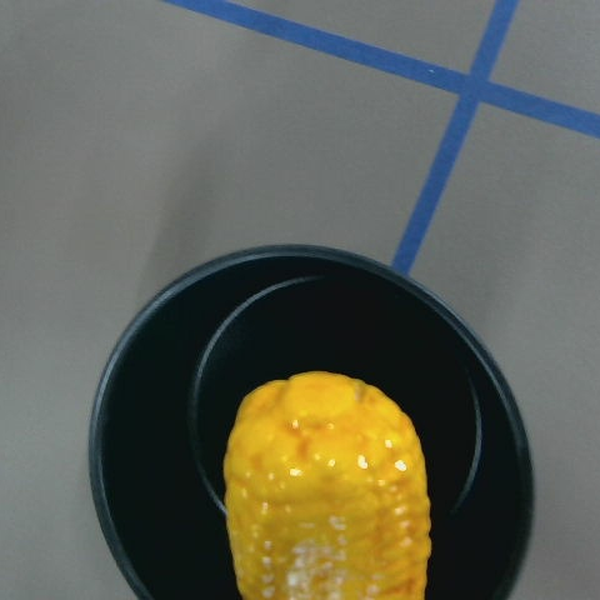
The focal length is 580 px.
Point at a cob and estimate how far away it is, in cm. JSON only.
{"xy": [329, 505], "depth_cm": 18.2}
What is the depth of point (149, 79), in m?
0.323
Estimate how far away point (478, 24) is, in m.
0.279
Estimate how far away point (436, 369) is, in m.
0.280
